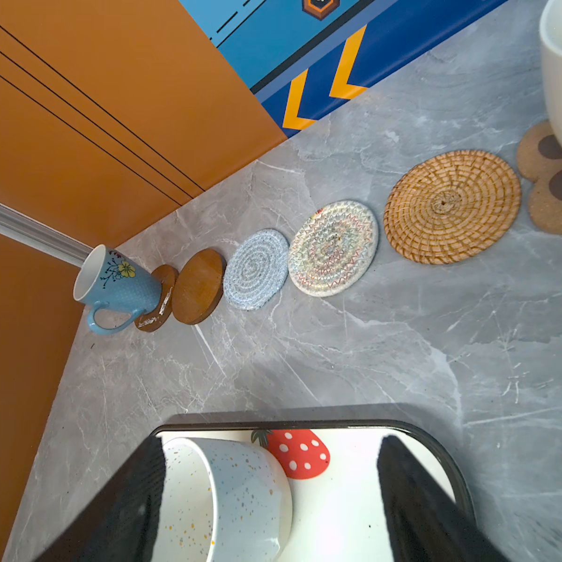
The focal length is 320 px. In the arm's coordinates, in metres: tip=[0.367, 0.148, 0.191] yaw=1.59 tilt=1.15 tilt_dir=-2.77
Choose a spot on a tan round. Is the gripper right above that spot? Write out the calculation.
Tan round: pixel (453, 203)
Where the gripper would land: (435, 468)
Offset right in the picture: about 0.067 m
Offset up in the picture: about 0.184 m
Picture right, in the arm's axes = (cos(yaw), sin(yaw)) = (cos(1.59), sin(1.59)) = (-0.019, 1.000)
Picture up, in the arm's axes = (-sin(yaw), cos(yaw)) = (-1.000, -0.019)
Move = offset right * picture right + offset up * picture up = 0.067 * (-0.019, 1.000) + 0.184 * (-1.000, -0.019) = (-0.185, 0.064) m
Goal = tip + move = (0.367, 0.148) + (-0.185, 0.064) = (0.182, 0.212) m
Distance to move = sqrt((-0.185)^2 + 0.064^2) = 0.196 m
Lined up (within 0.02 m)? 0.196 >= 0.02, so no
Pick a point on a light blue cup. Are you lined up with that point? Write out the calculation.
Light blue cup: pixel (115, 285)
Where the gripper would land: (435, 468)
Offset right in the picture: about -0.345 m
Offset up in the picture: about 0.218 m
Picture right, in the arm's axes = (cos(yaw), sin(yaw)) = (cos(1.59), sin(1.59)) = (-0.019, 1.000)
Picture up, in the arm's axes = (-sin(yaw), cos(yaw)) = (-1.000, -0.019)
Move = offset right * picture right + offset up * picture up = -0.345 * (-0.019, 1.000) + 0.218 * (-1.000, -0.019) = (-0.211, -0.349) m
Goal = tip + move = (0.367, 0.148) + (-0.211, -0.349) = (0.156, -0.201) m
Distance to move = sqrt((-0.211)^2 + (-0.349)^2) = 0.408 m
Lined up (within 0.02 m)? 0.408 >= 0.02, so no
